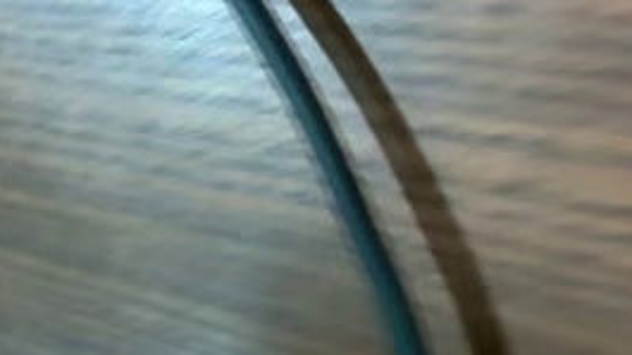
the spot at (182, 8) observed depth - 108 millimetres.
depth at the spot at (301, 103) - 98 millimetres.
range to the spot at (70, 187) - 122 millimetres.
